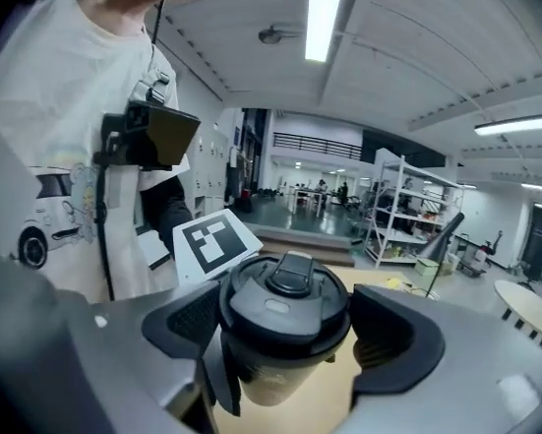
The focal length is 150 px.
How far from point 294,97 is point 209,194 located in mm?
2322

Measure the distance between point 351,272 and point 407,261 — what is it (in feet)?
7.56

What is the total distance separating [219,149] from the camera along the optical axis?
214.0 centimetres

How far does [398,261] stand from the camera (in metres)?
2.00

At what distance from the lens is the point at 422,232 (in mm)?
2021

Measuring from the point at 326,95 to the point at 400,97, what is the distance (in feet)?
3.84

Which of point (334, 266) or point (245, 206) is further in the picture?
point (245, 206)

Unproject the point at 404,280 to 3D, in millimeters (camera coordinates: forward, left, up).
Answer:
(686, -843, -418)

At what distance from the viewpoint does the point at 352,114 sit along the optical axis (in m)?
2.22

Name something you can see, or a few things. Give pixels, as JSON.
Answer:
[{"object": "bottle", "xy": [276, 383]}]

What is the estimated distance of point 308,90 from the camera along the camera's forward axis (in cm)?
197.8

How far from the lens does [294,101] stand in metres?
2.35

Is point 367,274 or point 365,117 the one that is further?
point 365,117

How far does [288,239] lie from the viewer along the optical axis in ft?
8.16

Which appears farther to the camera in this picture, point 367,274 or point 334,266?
point 334,266

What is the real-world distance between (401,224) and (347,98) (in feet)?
8.72

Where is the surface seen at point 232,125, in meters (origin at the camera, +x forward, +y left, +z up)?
(3.217, 0.960, 2.192)

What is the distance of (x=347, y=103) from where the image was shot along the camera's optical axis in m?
2.05
